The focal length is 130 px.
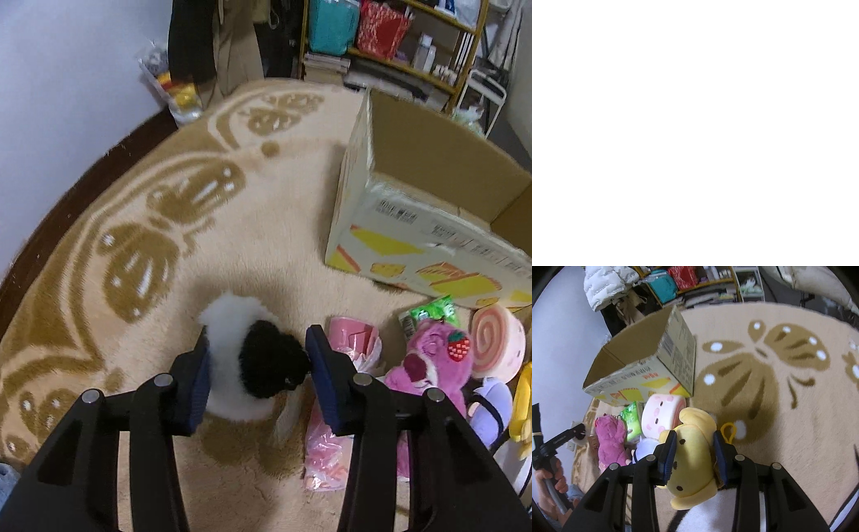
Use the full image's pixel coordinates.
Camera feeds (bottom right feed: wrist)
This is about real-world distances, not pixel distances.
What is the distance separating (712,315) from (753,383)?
29.2cm

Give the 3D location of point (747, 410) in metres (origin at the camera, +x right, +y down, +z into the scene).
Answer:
(0.078, 0.012, 0.177)

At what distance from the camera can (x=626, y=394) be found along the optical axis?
0.217 meters

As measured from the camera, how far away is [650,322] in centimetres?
21.5

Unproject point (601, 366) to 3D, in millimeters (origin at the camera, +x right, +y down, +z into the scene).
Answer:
(-254, -97, 264)

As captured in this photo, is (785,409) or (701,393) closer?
(785,409)

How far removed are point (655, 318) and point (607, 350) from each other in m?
0.180

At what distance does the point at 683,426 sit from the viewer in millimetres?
122

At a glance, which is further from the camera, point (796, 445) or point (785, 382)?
point (785, 382)

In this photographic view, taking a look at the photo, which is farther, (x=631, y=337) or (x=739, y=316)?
(x=739, y=316)

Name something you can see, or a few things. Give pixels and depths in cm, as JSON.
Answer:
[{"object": "yellow dog plush", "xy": [693, 454], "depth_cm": 10.3}]

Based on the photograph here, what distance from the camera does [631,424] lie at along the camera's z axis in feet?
0.696

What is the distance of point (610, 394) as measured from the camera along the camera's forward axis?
221 millimetres

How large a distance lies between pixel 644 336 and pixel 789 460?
0.362 m

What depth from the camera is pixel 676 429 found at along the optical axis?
12.4 cm

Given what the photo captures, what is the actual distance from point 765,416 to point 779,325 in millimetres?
243

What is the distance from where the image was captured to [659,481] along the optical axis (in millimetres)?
61

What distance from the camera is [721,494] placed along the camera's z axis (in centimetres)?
13.8
